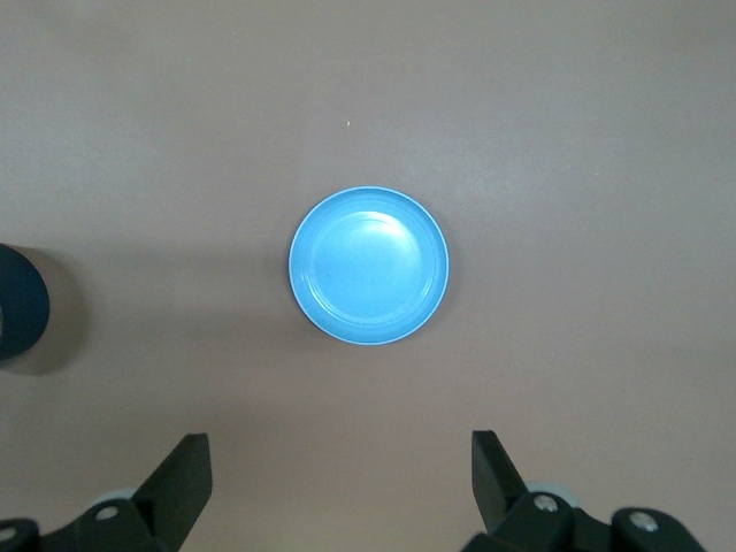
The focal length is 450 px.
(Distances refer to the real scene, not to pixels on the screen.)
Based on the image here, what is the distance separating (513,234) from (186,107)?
0.437 m

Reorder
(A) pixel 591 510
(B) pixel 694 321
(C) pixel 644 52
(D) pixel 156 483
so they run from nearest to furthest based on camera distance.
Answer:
(D) pixel 156 483, (C) pixel 644 52, (B) pixel 694 321, (A) pixel 591 510

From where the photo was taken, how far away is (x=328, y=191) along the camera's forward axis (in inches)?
22.02

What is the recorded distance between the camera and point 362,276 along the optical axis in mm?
567

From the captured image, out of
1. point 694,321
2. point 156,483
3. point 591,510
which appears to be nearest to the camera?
point 156,483

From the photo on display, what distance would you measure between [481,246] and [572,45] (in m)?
0.263

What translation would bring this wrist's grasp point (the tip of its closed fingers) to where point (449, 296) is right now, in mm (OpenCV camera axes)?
(112, -36, 411)

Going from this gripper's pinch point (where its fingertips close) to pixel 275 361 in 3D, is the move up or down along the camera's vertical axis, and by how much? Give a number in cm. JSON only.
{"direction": "down", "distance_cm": 5.2}

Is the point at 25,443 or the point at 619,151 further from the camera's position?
the point at 25,443

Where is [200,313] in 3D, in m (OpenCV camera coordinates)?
(-0.224, 0.047, 0.584)

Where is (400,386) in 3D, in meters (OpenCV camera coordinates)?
(0.040, 0.145, 0.593)

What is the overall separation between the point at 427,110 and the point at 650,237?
32.4 cm

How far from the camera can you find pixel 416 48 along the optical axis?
0.533 metres

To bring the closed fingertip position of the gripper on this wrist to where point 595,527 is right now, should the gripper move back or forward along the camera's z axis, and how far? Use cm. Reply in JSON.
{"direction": "back", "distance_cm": 6.1}

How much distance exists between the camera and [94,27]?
1.761ft

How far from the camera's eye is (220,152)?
555mm

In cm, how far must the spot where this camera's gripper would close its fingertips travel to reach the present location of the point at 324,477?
50.1

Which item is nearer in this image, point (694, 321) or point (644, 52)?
point (644, 52)

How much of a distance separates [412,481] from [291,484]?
16.7cm

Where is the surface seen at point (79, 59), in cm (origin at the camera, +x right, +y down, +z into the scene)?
(-35.8, -26.9, 54.2)

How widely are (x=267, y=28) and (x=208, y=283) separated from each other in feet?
1.063

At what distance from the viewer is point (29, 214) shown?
570 mm

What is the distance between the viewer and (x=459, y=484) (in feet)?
2.004

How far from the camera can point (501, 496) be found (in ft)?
0.375

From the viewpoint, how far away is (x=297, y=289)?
55.9 centimetres

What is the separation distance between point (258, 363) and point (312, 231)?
0.193m
